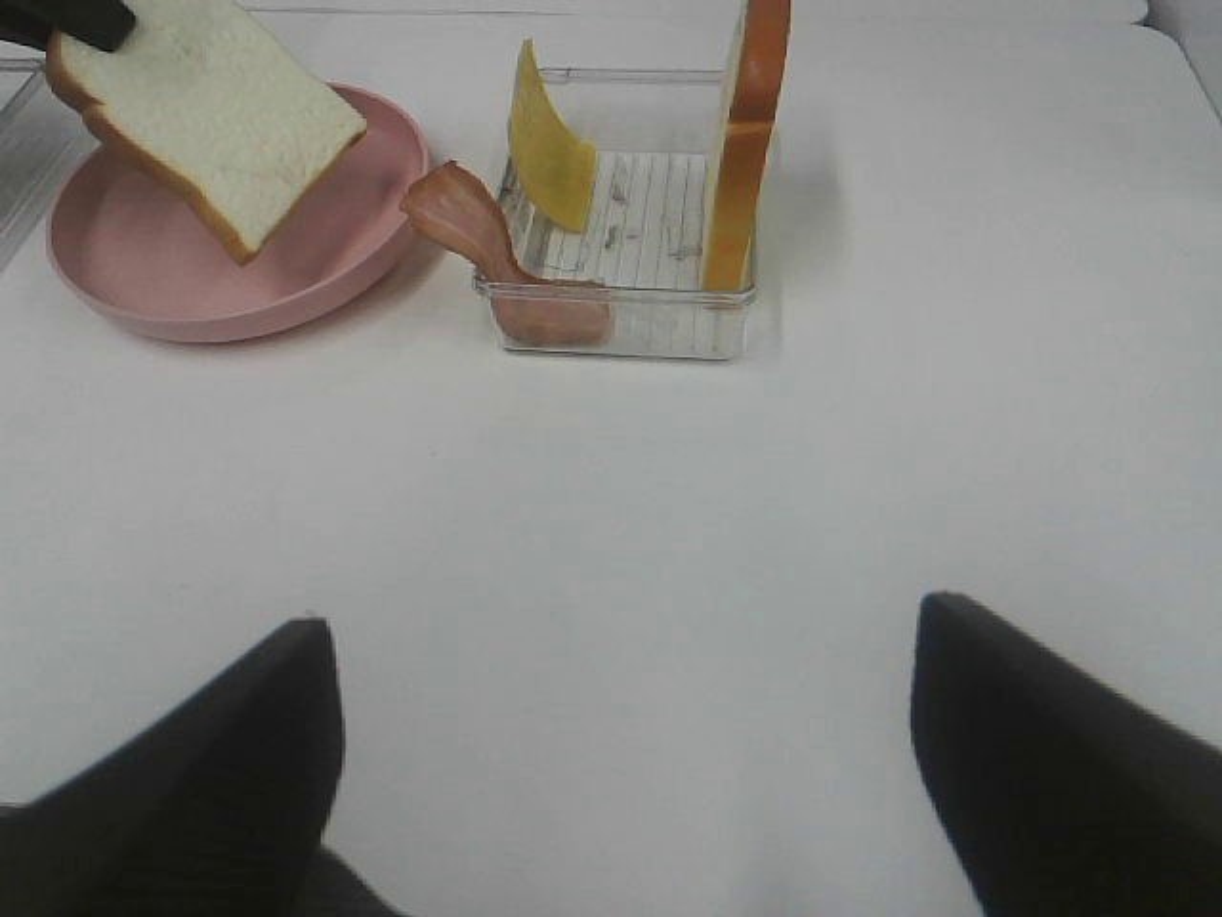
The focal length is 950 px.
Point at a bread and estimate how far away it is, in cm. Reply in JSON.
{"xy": [760, 39], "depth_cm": 40.1}
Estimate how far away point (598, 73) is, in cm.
55.4
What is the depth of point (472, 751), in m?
0.350
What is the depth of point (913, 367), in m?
0.462
